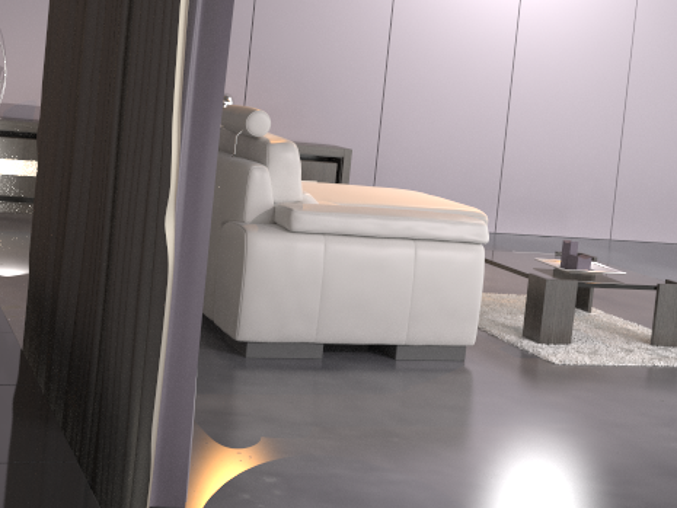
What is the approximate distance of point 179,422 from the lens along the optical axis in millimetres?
2901

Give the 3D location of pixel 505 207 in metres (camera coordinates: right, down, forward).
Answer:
(1.24, -0.35, 9.53)

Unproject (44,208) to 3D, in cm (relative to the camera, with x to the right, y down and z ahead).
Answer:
(-88, -14, 393)

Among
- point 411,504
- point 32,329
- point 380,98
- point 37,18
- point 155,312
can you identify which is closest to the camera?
point 155,312

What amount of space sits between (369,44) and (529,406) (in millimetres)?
5142

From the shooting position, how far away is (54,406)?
3.47m

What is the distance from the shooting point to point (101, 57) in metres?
3.17

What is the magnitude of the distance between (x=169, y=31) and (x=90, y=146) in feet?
2.95

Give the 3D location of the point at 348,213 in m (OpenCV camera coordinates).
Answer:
(0.04, -0.15, 4.59)

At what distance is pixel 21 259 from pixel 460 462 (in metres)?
3.29

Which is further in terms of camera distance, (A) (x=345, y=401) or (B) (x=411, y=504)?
(A) (x=345, y=401)

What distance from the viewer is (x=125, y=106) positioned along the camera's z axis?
281cm

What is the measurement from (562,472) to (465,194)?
597cm

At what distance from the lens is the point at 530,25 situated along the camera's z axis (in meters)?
9.36

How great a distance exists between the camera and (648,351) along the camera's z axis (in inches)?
209

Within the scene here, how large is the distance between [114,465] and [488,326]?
305cm

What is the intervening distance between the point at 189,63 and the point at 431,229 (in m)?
2.08

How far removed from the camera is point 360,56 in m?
8.95

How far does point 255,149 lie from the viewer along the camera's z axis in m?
4.85

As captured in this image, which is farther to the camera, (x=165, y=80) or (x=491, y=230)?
(x=491, y=230)

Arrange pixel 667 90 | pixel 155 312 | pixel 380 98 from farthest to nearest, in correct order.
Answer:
pixel 667 90
pixel 380 98
pixel 155 312

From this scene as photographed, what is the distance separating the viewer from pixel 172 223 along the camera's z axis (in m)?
2.34

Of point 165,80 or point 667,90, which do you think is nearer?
point 165,80
